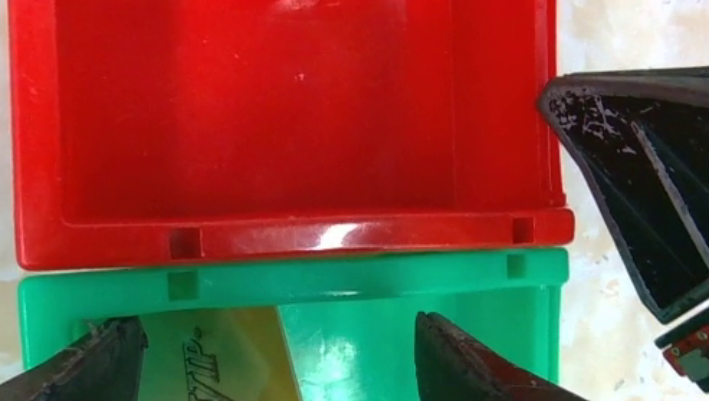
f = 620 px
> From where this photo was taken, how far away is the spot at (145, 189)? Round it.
approx. 20 cm
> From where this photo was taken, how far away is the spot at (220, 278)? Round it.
approx. 15 cm
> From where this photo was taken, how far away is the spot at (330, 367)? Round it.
approx. 23 cm
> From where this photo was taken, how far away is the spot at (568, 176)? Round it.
approx. 28 cm
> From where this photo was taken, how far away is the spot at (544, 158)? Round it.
approx. 21 cm
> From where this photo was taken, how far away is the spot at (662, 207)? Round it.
approx. 18 cm
